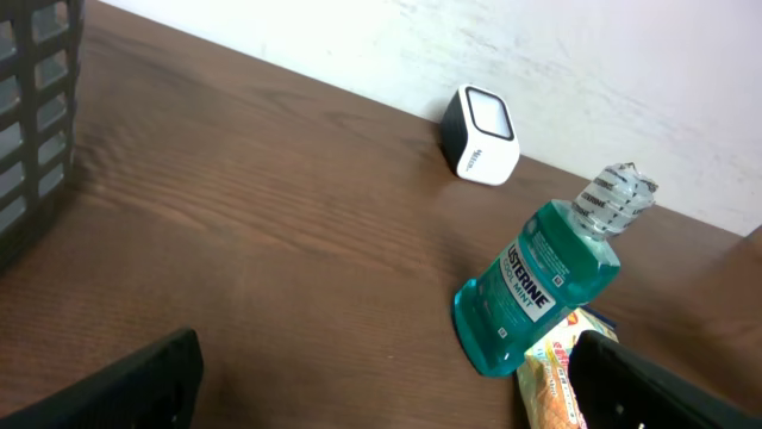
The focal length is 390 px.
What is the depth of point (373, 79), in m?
0.58
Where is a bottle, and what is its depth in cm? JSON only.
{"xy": [554, 268], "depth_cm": 24.4}
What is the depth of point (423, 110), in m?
0.62
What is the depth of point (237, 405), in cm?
21.7
